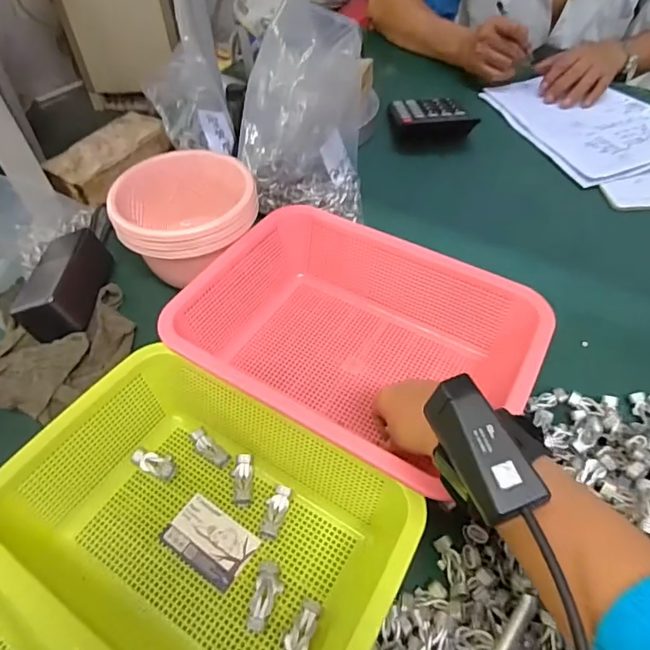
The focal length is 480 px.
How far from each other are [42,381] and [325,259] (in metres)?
0.303

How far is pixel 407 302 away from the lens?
1.699ft

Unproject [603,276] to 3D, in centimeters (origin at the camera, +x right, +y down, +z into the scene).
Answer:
(34.7, -6.1, 59.9)

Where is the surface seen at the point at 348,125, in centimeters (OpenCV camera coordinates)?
(2.9, -25.1, 59.6)

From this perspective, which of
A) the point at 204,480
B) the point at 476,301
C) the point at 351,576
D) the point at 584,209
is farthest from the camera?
the point at 584,209

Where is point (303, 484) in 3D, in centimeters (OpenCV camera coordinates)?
(-1.8, 13.2, 40.3)

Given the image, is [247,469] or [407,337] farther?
[407,337]

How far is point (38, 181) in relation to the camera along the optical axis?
57.3cm

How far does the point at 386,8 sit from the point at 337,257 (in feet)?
2.191

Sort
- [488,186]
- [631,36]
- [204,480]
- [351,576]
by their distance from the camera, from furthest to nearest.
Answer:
[631,36]
[488,186]
[204,480]
[351,576]

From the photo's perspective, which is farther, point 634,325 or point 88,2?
point 88,2

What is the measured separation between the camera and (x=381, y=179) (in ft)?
2.379

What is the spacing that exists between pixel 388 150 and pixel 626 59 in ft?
1.566

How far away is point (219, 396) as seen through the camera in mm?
418

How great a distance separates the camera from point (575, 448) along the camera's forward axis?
40.0 centimetres

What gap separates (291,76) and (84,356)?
1.194 ft

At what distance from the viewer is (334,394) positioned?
1.512ft

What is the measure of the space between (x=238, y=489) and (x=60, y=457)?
13.8 cm

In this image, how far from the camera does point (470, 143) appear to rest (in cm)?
72.4

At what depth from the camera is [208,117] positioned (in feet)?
2.255

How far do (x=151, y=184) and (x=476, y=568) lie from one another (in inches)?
19.38

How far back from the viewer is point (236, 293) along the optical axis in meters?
0.494

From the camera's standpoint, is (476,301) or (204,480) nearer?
(204,480)
